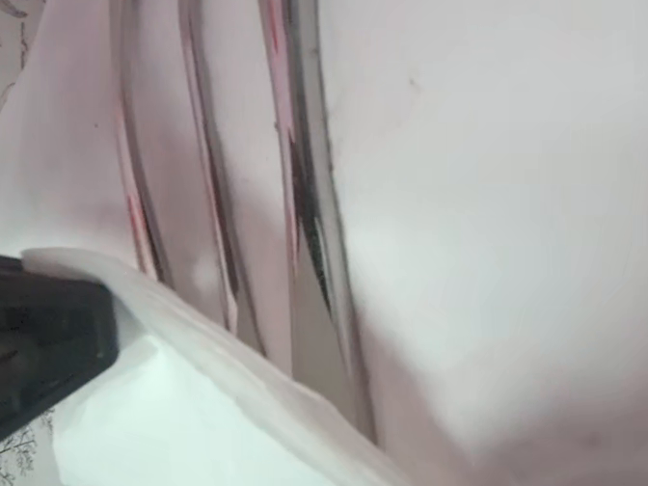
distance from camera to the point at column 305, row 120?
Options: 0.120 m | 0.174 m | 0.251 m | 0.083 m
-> 0.120 m
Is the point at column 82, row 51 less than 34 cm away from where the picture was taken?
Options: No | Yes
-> Yes
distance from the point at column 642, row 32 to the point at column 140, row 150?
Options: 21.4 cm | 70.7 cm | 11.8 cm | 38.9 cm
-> 11.8 cm
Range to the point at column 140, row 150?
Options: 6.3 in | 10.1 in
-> 6.3 in
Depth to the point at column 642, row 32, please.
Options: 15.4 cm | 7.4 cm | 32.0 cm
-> 7.4 cm
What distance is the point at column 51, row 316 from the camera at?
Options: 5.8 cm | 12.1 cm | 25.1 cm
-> 12.1 cm
